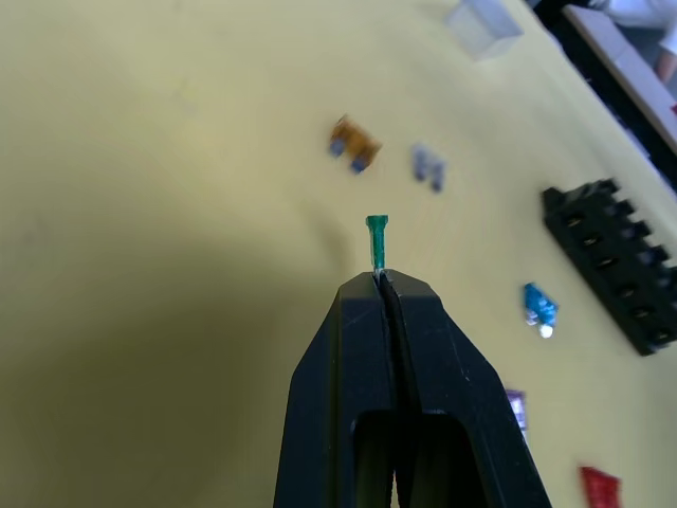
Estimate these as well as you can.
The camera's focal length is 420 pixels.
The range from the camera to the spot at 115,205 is 10 centimeters.
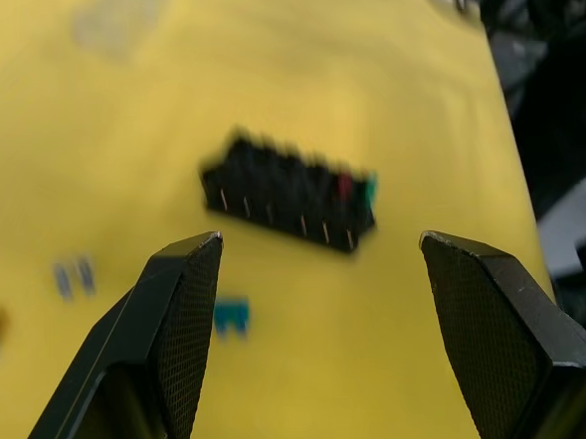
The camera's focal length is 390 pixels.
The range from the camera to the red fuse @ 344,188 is 23 centimeters.
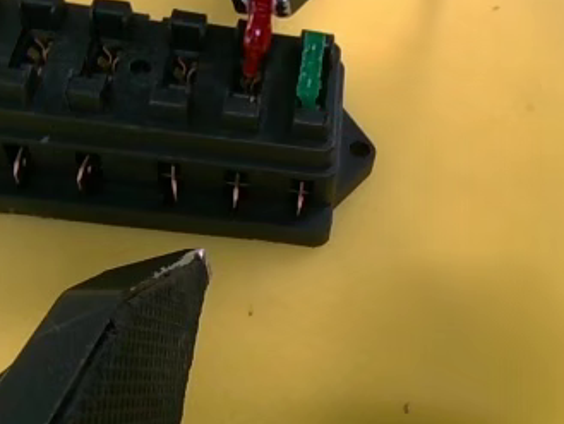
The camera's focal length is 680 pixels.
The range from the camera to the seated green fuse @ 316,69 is 15 centimeters.
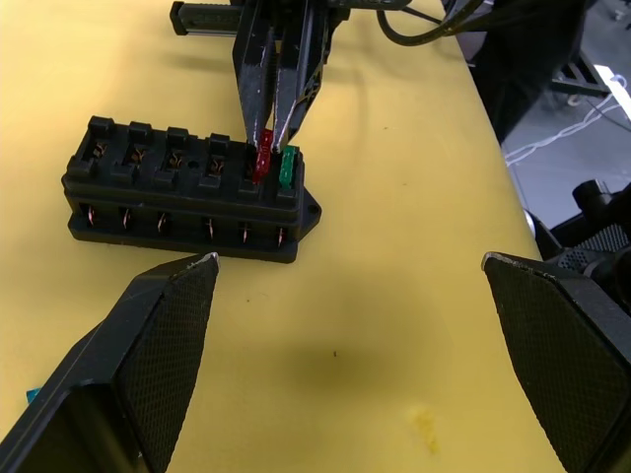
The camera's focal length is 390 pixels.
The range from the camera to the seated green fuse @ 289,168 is 16 centimeters.
